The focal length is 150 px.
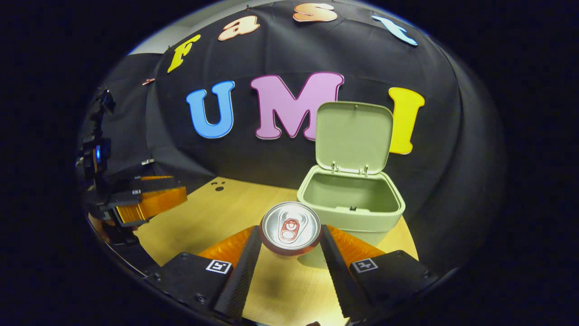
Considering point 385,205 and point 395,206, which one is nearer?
point 395,206

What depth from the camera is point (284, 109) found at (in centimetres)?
49.7

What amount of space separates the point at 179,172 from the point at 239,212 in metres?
0.502

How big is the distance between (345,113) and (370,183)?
220mm

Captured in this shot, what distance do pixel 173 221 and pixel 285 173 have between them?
2.054 feet

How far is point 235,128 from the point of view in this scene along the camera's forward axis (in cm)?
60.1

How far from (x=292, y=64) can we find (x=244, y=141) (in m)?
0.435

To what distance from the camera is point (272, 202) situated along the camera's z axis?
66.9 centimetres

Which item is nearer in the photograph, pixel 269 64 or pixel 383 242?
pixel 383 242

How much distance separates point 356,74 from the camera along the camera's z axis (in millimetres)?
354

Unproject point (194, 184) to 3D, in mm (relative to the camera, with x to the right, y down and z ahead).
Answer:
(-614, 124, 777)

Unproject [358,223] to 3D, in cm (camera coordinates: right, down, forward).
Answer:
(11.0, 10.2, 19.9)

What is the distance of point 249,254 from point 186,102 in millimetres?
799

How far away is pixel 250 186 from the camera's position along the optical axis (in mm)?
817

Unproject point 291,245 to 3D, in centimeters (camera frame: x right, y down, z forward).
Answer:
(0.1, 7.5, 10.8)

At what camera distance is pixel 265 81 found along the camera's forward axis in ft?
1.482

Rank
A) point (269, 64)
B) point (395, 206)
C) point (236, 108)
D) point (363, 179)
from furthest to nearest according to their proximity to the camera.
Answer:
point (236, 108) → point (269, 64) → point (363, 179) → point (395, 206)

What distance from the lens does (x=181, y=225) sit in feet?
1.502

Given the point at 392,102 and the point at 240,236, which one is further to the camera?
the point at 392,102

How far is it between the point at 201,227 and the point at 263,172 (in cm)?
42.8

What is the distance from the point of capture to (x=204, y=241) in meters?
0.402

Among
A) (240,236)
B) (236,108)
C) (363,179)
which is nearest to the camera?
(240,236)

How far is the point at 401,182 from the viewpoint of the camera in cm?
51.8
